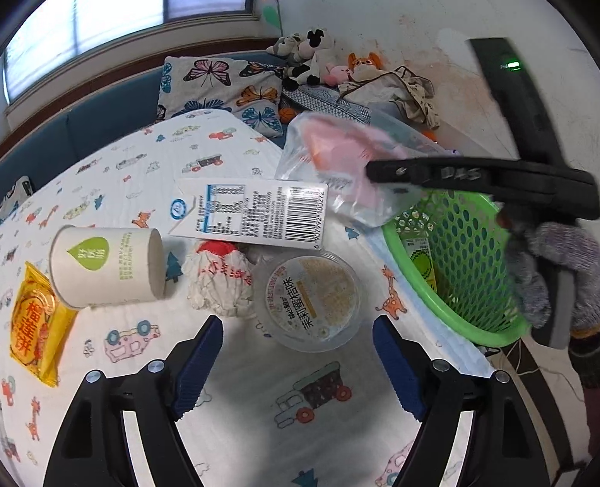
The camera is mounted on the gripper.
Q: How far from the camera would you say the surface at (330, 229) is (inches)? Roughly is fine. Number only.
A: 9
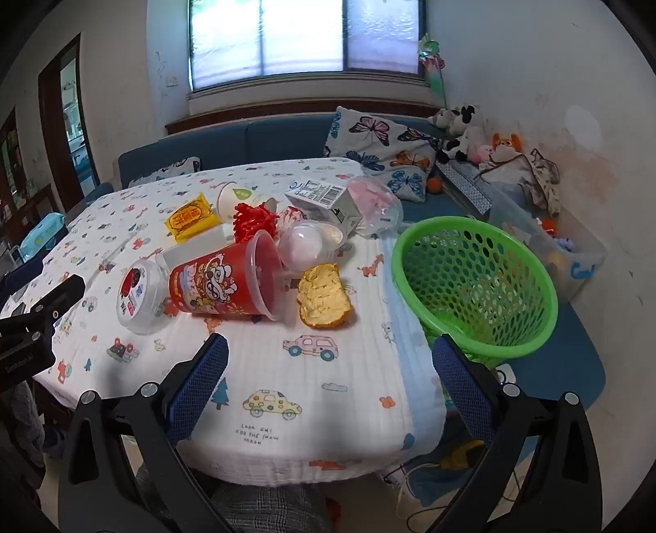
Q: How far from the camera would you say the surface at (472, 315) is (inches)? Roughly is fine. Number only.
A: 19
